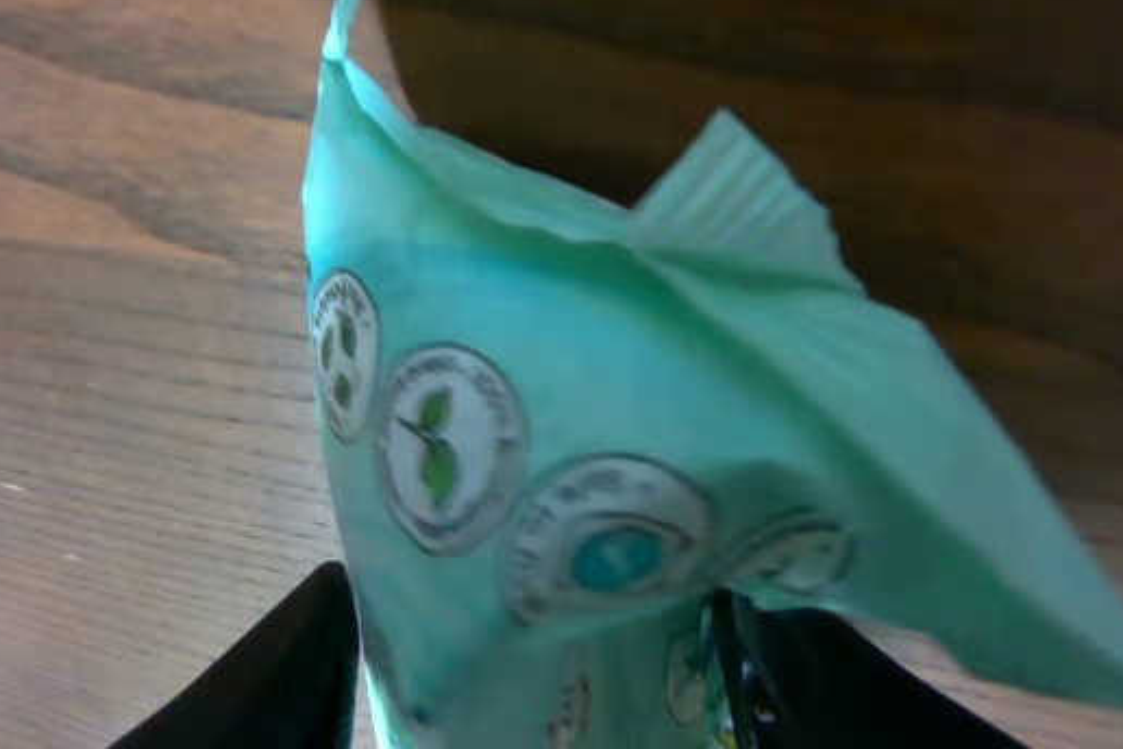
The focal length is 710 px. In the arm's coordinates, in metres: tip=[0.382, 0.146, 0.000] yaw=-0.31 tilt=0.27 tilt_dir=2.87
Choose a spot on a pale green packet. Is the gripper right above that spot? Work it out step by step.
Pale green packet: pixel (640, 421)
Going straight down, the gripper lands at: (514, 613)
Gap right in the picture ≈ 0.015 m
Gap up in the picture ≈ 0.038 m
Picture right, in the arm's axes = (cos(yaw), sin(yaw)) = (cos(-0.31), sin(-0.31)) = (0.952, -0.305)
Picture up, in the arm's axes = (-sin(yaw), cos(yaw)) = (0.305, 0.952)
Move = gap right × picture right + gap up × picture up = 0.015 × (0.952, -0.305) + 0.038 × (0.305, 0.952) = (0.026, 0.032) m
Goal = tip + move = (0.382, 0.146) + (0.026, 0.032) = (0.408, 0.178) m
Distance to move = √(0.026² + 0.032²) = 0.041 m
Lined up (within 0.02 m)? 0.041 ≥ 0.02, so no
